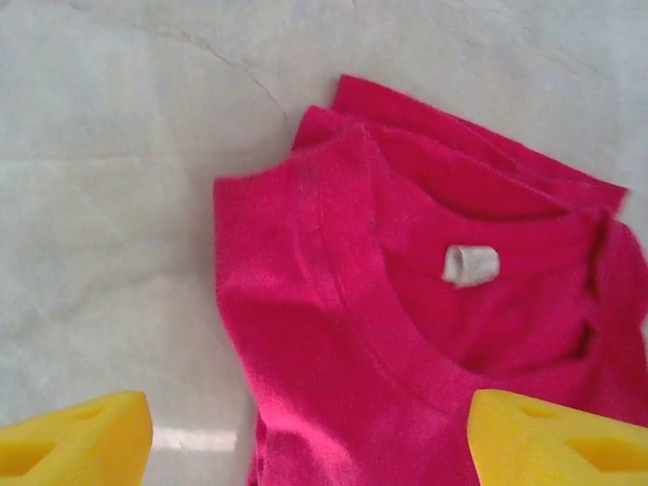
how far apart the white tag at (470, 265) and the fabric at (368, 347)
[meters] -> 0.061 m
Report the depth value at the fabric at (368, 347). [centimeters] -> 16.9 cm
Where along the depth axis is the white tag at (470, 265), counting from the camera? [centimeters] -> 19.3 cm
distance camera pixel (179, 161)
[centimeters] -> 15.9 cm
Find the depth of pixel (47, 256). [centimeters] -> 14.6 cm
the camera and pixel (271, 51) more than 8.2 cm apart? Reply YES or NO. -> YES
